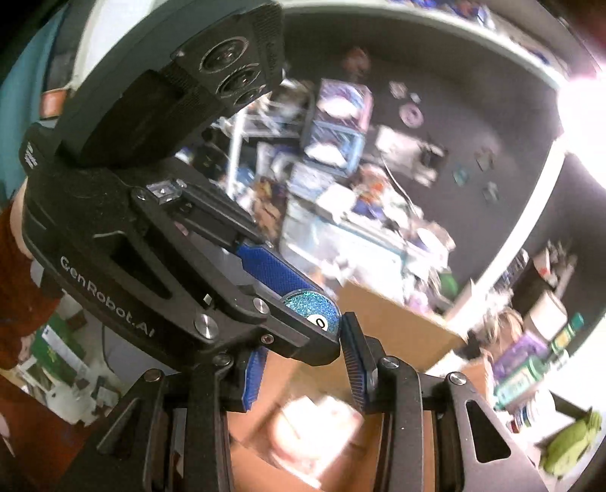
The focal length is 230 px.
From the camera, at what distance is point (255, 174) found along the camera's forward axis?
0.480 metres

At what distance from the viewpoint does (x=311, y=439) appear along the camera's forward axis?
188 millimetres

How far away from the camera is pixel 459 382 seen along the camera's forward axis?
6.2cm

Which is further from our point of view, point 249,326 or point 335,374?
point 335,374

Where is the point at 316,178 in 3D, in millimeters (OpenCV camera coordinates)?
(27, -151, 428)

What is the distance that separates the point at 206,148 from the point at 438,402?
0.535 meters

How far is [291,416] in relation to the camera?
20.5cm

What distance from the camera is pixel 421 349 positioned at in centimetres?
19.1

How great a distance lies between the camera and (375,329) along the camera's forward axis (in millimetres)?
206

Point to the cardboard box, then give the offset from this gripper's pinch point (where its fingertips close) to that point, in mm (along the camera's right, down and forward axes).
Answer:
(398, 322), offset (85, 21, 63)

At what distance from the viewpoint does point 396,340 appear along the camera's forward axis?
200 millimetres

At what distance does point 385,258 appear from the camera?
0.378 meters

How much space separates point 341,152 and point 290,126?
0.200 metres

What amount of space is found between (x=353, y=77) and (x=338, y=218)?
293mm

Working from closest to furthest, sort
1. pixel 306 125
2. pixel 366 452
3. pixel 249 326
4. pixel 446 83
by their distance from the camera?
pixel 249 326, pixel 366 452, pixel 446 83, pixel 306 125

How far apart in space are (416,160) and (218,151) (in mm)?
430

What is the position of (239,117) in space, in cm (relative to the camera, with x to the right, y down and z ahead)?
(-10.4, -23.3, 32.7)

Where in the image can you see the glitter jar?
[312, 309]

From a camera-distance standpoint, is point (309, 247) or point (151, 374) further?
point (309, 247)
